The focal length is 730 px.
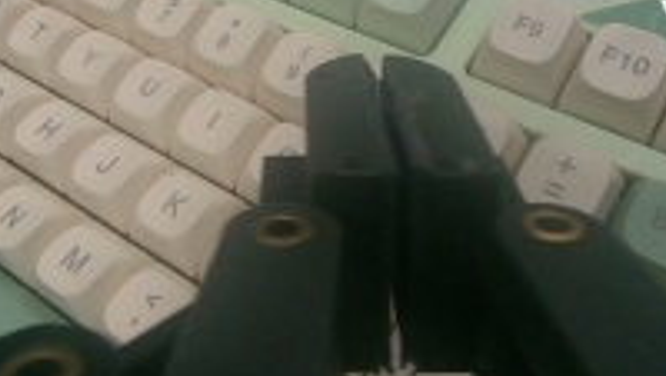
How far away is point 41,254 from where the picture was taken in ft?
0.458

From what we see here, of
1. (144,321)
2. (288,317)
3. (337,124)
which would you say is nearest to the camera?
(288,317)

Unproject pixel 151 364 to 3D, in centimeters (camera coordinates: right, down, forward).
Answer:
(-1.6, 1.5, 6.4)

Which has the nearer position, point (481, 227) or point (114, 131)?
point (481, 227)

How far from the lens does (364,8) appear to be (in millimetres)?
154

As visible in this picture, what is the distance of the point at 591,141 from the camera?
0.442ft

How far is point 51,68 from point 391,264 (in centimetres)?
11.7

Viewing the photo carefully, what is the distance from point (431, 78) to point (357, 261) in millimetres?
31

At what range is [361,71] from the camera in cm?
10.2

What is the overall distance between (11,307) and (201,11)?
7.4 centimetres

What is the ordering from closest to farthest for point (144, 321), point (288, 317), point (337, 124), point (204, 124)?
point (288, 317), point (337, 124), point (144, 321), point (204, 124)

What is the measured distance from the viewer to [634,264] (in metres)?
0.068

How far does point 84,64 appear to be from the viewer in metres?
0.162

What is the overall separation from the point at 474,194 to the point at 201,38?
9.7 cm

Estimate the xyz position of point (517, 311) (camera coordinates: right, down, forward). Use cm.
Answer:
(1.7, 1.1, 6.8)

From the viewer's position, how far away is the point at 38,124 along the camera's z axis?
15.6 centimetres

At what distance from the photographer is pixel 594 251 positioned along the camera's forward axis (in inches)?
2.78

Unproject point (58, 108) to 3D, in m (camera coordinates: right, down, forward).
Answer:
(-0.061, -0.018, 0.158)

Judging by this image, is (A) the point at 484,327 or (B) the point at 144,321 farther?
(B) the point at 144,321

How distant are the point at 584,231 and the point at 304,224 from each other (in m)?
0.028

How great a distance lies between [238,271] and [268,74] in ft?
0.286

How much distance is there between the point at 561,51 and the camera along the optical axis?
136 mm

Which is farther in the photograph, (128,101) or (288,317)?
(128,101)
